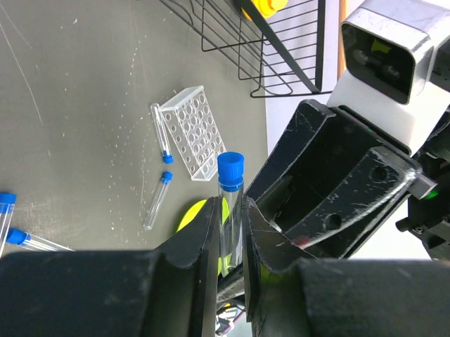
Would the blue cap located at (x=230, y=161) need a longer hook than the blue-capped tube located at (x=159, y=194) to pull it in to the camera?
no
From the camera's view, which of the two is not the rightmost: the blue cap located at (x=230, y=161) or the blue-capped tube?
the blue-capped tube
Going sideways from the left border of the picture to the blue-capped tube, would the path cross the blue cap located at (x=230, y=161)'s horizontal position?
no
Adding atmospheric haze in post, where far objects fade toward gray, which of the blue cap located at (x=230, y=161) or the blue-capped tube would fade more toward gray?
the blue-capped tube
